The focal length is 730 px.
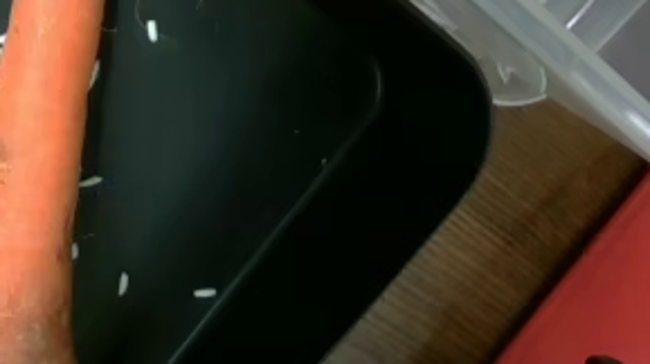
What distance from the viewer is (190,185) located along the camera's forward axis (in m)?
0.195

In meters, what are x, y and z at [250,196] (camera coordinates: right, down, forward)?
(-0.021, 0.004, 0.202)

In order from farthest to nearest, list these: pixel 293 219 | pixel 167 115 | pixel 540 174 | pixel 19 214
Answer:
pixel 540 174, pixel 293 219, pixel 167 115, pixel 19 214

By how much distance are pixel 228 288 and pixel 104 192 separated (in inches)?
1.86

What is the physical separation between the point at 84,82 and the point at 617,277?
183 millimetres

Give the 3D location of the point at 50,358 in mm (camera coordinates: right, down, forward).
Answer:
(-66, 42, 170)

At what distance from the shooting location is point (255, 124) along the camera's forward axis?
0.636ft

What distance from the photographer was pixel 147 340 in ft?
0.691

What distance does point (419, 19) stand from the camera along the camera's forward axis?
152 millimetres

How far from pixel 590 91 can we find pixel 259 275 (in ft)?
0.423

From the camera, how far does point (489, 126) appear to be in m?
0.165

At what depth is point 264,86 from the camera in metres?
0.190

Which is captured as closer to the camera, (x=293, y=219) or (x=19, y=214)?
(x=19, y=214)

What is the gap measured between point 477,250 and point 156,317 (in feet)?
0.331

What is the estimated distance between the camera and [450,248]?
0.766 feet

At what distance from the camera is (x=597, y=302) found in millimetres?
256

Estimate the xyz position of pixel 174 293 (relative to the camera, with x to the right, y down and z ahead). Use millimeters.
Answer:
(-43, 32, 207)

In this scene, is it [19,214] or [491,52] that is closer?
[19,214]

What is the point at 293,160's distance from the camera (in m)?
0.201

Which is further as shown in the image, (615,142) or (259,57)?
(615,142)

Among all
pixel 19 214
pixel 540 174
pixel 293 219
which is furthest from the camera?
pixel 540 174

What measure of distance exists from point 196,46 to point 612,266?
0.508 ft

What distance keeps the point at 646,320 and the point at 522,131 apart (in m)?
0.089
